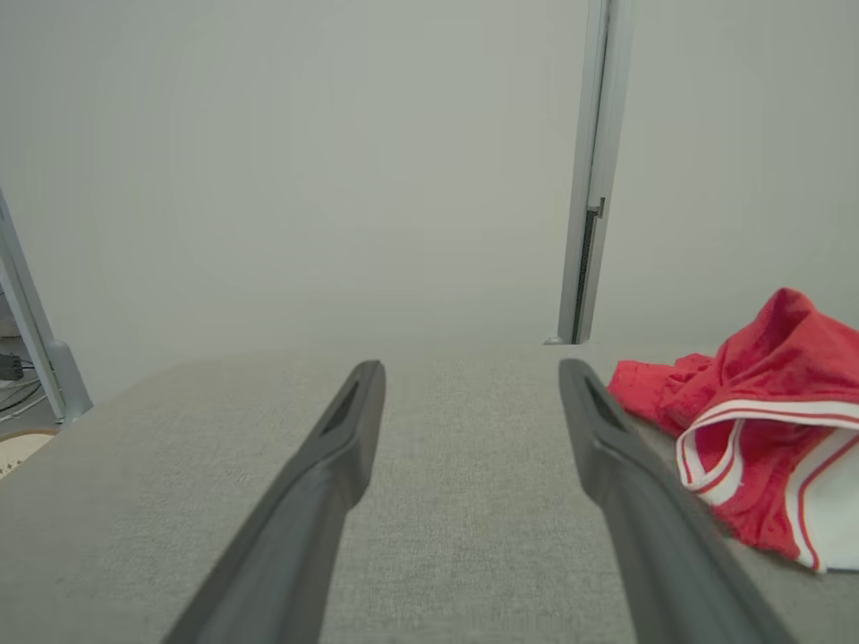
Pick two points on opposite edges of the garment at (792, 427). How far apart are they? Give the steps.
Real size ≈ 15.4 cm
Opposite edges: (747, 327), (857, 569)
Apparent size = √((857 − 747)² + (569 − 327)²) = 266 px
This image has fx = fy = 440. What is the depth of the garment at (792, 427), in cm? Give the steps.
Distance from the camera = focal length × real size ÷ apparent size = 440 × 15.4 ÷ 266 = 25.5 cm
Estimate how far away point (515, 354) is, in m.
0.48
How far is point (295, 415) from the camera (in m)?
0.36
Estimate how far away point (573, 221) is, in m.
0.75
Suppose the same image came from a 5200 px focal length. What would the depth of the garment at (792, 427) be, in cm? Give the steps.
Distance from the camera = focal length × real size ÷ apparent size = 5200 × 15.4 ÷ 266 = 301.1 cm
